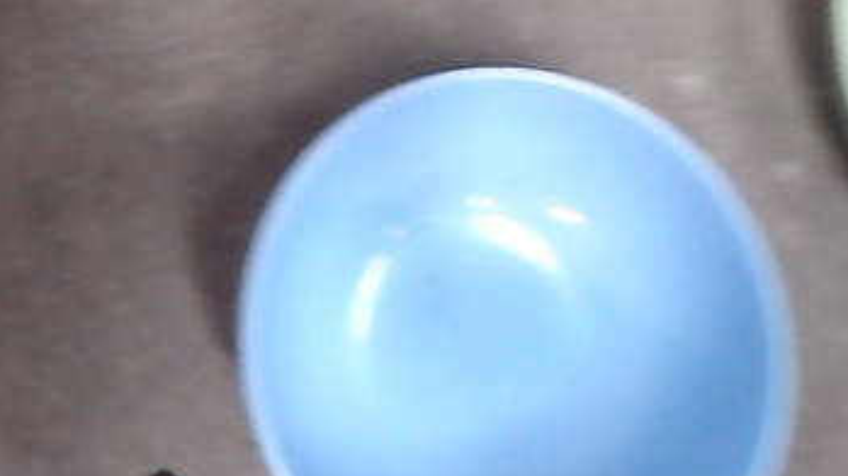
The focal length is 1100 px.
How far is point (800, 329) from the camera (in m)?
0.354
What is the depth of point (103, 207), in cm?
28.9
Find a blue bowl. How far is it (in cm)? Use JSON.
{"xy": [518, 338], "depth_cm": 31.0}
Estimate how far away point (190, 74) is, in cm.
30.6
